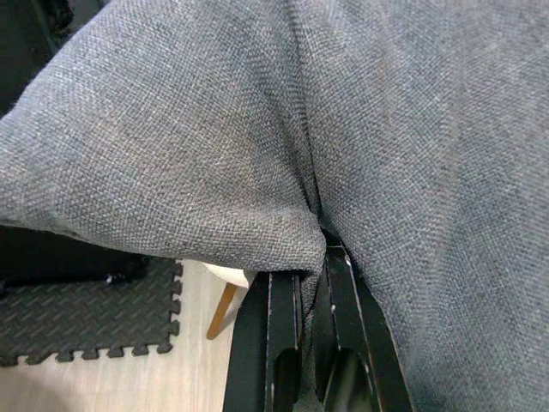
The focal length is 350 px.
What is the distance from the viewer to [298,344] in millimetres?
69

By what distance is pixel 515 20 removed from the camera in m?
0.089

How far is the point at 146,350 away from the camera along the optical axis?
0.800 metres

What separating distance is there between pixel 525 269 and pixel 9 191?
0.111 m

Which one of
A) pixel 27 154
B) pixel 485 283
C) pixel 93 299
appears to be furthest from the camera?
pixel 93 299

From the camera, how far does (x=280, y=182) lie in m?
0.086

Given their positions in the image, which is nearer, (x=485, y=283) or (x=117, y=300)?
(x=485, y=283)

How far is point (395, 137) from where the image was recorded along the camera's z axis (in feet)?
0.263

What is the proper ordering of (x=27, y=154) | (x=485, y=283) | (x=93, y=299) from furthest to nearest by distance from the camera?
(x=93, y=299), (x=485, y=283), (x=27, y=154)

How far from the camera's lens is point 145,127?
7.0 centimetres

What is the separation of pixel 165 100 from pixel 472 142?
0.071m

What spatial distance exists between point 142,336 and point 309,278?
2.802 ft

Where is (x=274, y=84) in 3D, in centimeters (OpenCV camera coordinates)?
(-0.1, -2.8, 8.1)

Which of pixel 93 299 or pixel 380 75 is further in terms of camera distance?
pixel 93 299

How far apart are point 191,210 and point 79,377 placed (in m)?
0.901

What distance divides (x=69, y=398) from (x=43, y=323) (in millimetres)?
190

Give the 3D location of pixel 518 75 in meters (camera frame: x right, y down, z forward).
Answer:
(0.059, -0.032, 0.086)

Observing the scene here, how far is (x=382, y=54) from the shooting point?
81 millimetres

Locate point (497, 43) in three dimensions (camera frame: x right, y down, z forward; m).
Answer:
(0.055, -0.040, 0.087)

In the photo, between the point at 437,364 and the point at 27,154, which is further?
the point at 437,364

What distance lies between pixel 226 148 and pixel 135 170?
0.065ft

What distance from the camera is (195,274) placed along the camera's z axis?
917mm

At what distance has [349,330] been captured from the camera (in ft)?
0.231
